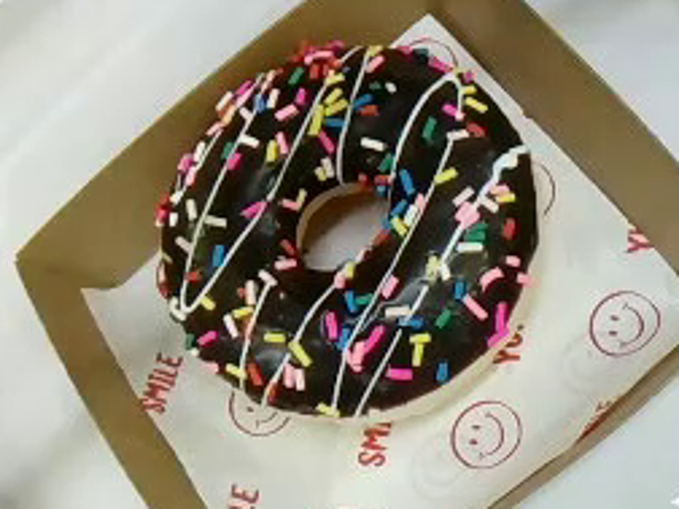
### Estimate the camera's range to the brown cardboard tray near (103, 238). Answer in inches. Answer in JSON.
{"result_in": 9.9}

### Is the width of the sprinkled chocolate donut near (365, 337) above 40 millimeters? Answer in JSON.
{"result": true}

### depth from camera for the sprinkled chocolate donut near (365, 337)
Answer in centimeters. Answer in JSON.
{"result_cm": 21.3}

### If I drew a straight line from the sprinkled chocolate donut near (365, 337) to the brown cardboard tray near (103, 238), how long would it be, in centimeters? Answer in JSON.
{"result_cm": 9.2}

